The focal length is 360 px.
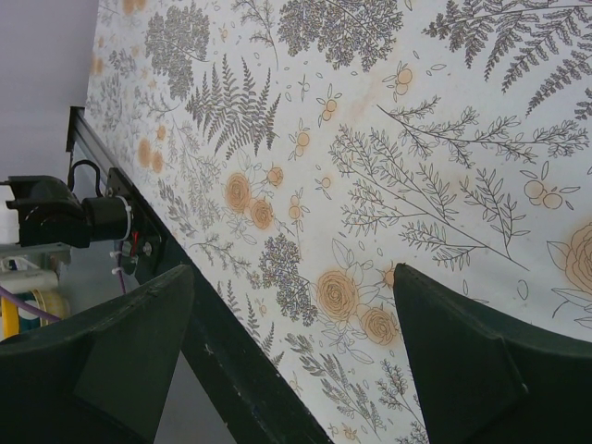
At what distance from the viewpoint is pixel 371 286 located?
0.863 ft

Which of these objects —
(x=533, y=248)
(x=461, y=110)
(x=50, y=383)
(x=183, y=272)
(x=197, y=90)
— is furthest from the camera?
(x=197, y=90)

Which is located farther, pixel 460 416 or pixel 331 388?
pixel 331 388

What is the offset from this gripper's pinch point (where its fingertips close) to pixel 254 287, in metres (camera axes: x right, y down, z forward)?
(-0.039, 0.040, 0.205)

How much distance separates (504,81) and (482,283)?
0.113 metres

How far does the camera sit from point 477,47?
204mm

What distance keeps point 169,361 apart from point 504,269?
180 mm

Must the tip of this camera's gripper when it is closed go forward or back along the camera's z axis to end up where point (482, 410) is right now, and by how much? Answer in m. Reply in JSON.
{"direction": "back", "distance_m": 0.071}

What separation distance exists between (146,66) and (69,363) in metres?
0.502

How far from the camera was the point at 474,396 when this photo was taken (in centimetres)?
8.1

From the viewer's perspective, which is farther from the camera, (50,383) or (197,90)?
(197,90)

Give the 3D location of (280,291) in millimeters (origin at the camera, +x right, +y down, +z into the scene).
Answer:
(-14, 59, 329)

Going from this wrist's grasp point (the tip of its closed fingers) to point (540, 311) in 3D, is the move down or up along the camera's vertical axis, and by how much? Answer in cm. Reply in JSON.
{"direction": "down", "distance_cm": 2.6}

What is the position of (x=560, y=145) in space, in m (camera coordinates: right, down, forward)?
(0.133, -0.041, 0.181)

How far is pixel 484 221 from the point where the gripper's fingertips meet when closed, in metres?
0.126

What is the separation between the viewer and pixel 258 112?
1.096ft

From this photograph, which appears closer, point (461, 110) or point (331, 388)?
point (461, 110)

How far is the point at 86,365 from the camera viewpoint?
74 mm

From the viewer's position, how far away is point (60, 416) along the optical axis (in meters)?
0.067

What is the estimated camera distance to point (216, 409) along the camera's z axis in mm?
416

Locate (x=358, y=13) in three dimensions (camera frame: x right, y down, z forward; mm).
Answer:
(44, -151, 255)

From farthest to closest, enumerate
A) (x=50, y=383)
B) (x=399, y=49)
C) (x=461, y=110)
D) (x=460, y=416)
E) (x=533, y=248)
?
(x=399, y=49) > (x=461, y=110) > (x=533, y=248) > (x=460, y=416) > (x=50, y=383)

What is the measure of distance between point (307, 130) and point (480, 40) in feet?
0.443

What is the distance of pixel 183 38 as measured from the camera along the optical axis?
0.414 metres

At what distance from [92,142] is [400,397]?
63.9 cm

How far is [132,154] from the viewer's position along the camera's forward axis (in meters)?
0.526
